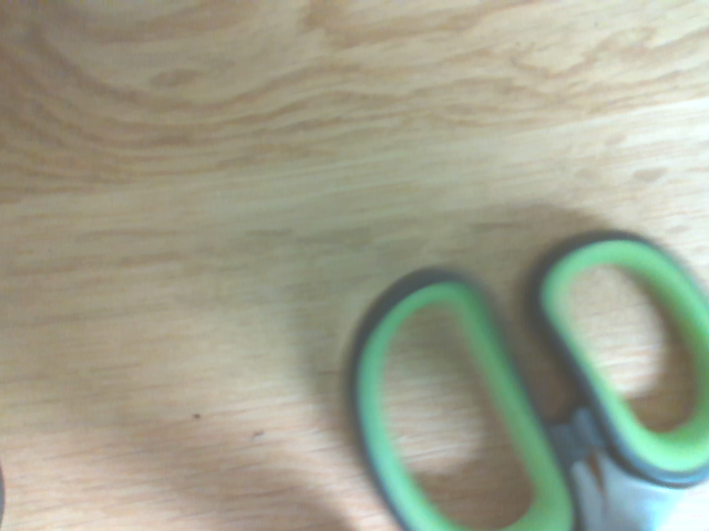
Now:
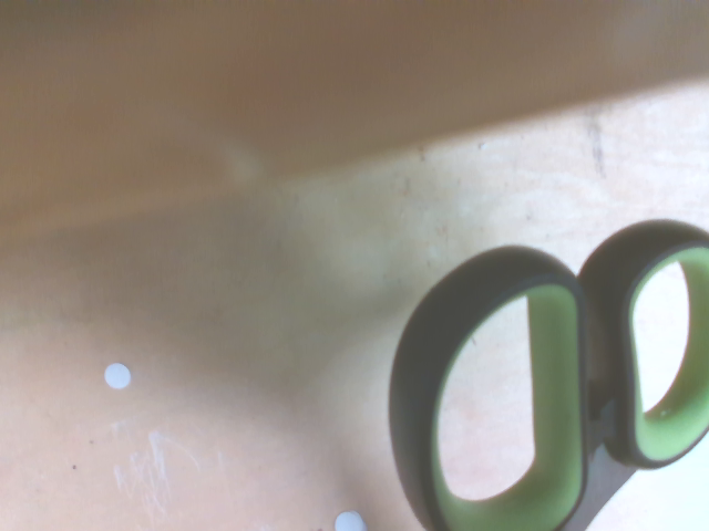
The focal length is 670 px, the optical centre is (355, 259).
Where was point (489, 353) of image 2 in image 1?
out of view
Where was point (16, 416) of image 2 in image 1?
out of view
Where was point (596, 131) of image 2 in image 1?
out of view
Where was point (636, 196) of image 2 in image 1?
out of view
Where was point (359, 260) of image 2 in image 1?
out of view
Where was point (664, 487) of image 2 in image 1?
out of view
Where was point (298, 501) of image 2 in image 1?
out of view
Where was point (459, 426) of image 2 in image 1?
out of view
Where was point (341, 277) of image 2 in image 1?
out of view
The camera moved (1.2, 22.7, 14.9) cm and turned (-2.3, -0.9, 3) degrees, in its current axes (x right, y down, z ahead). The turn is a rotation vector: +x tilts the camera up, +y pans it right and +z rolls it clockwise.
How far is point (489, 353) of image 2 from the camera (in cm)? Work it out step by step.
Same point in image 1: out of view, so can't triangulate
Depth by eye ≈ 22.0 cm
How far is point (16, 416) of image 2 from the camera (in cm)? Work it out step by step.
Same point in image 1: out of view, so can't triangulate
Depth by eye ≈ 21.5 cm
